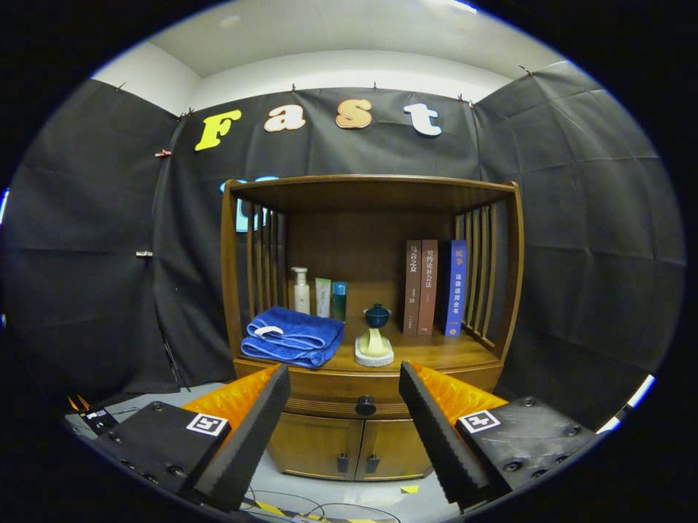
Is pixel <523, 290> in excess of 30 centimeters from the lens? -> yes
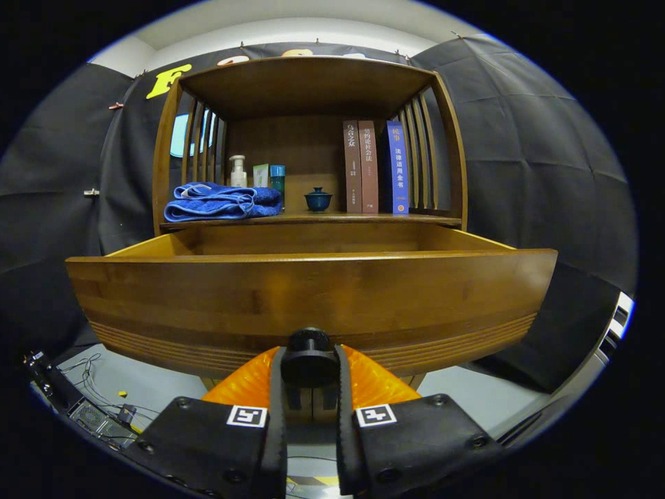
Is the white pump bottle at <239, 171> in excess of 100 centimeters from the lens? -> no
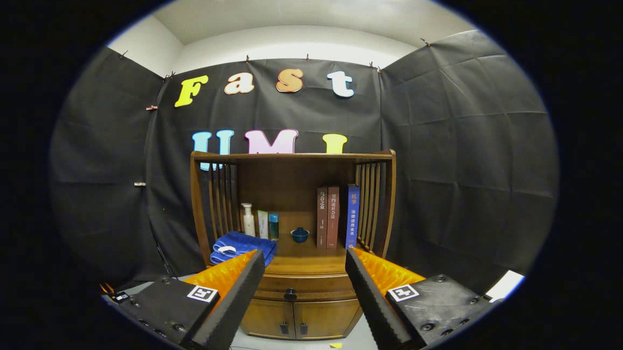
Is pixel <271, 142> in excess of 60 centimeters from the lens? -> yes
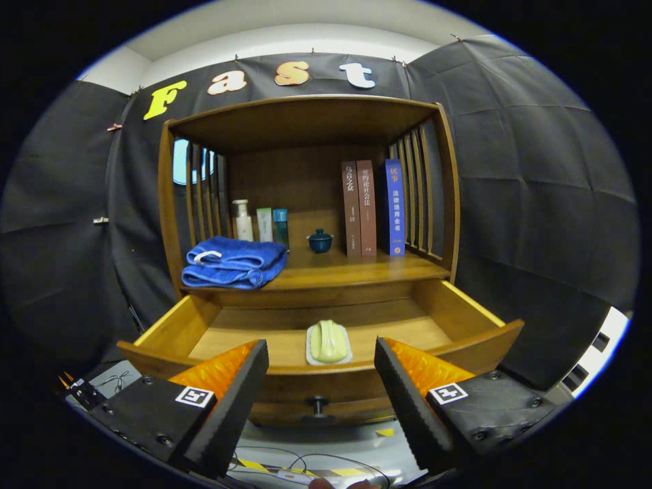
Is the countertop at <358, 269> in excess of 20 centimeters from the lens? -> yes
